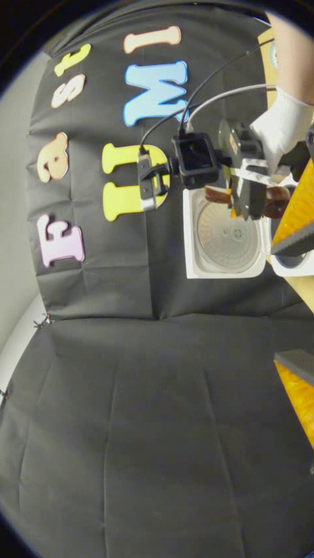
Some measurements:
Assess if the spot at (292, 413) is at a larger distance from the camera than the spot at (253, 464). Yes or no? Yes.
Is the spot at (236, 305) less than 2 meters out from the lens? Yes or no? Yes.
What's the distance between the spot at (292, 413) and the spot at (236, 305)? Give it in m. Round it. About 0.65 meters.
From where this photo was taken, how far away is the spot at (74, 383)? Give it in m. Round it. 0.77 meters or so.
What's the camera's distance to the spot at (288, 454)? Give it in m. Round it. 0.36 meters from the camera.
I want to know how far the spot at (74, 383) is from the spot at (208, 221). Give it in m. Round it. Roughly 0.87 meters in a straight line.
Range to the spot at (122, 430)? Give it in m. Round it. Somewhere near 0.57 meters.
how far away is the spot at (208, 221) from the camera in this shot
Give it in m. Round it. Approximately 0.54 meters.
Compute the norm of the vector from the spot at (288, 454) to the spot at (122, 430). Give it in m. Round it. About 0.66 meters.
